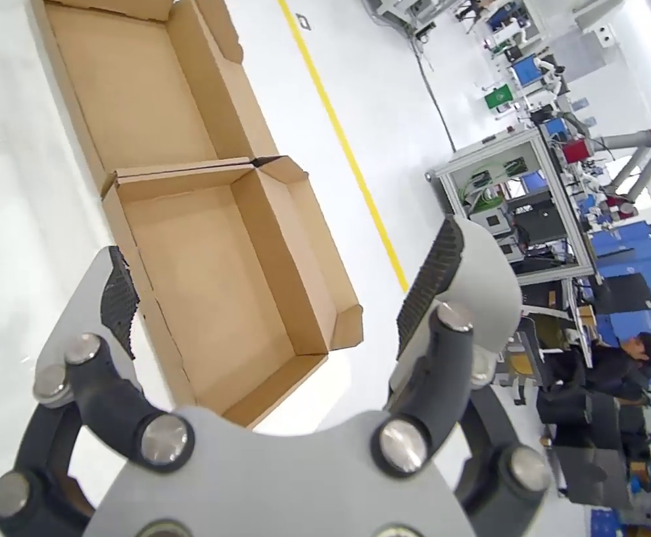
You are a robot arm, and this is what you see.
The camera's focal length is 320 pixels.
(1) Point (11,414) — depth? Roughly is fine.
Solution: 27 centimeters
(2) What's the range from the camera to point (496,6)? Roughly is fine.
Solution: 489 centimeters
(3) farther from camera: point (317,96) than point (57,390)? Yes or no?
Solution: Yes
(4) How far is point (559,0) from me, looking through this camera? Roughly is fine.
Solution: 448 centimeters
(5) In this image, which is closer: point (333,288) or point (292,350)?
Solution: Point (292,350)
